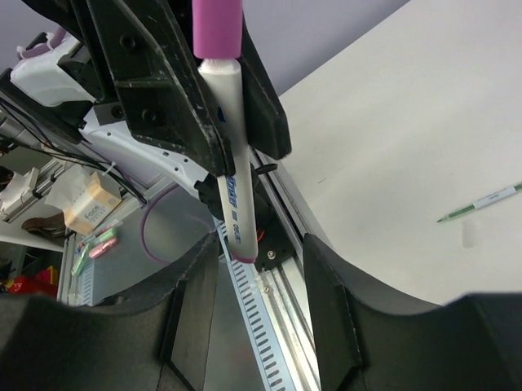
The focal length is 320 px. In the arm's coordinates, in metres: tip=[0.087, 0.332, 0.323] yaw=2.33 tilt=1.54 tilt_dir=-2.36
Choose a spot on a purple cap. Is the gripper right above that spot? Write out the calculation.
Purple cap: at (216, 18)
Spot straight below the gripper: (397, 361)
Gap right in the picture ~ 0.038 m, after correcting for the viewing angle (in raw pixels, the point is left of the landing spot)
Gap up in the picture ~ 0.008 m
Picture right, in the arm's axes = (cos(yaw), sin(yaw)) = (cos(2.33), sin(2.33)) = (-0.688, 0.725)
Picture up, in the arm's axes = (-sin(yaw), cos(yaw)) = (-0.725, -0.688)
Move = gap right * picture right + gap up * picture up = 0.038 * (-0.688, 0.725) + 0.008 * (-0.725, -0.688) = (-0.032, 0.022) m
Target = tip + move = (0.087, 0.332) + (-0.032, 0.022) = (0.055, 0.354) m
Distance to move = sqrt((-0.032)**2 + 0.022**2) = 0.039 m
Lined up (within 0.02 m)? 0.039 >= 0.02, so no
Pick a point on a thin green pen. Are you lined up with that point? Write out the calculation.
Thin green pen: at (508, 191)
Spot straight below the gripper: (397, 361)
Gap right in the picture ~ 0.179 m
Gap up in the picture ~ 0.171 m
Picture right, in the arm's axes = (cos(yaw), sin(yaw)) = (cos(2.33), sin(2.33)) = (-0.688, 0.725)
Picture up, in the arm's axes = (-sin(yaw), cos(yaw)) = (-0.725, -0.688)
Move = gap right * picture right + gap up * picture up = 0.179 * (-0.688, 0.725) + 0.171 * (-0.725, -0.688) = (-0.247, 0.012) m
Target = tip + move = (0.087, 0.332) + (-0.247, 0.012) = (-0.160, 0.344) m
Distance to move = sqrt((-0.247)**2 + 0.012**2) = 0.247 m
Lined up (within 0.02 m)? 0.247 >= 0.02, so no
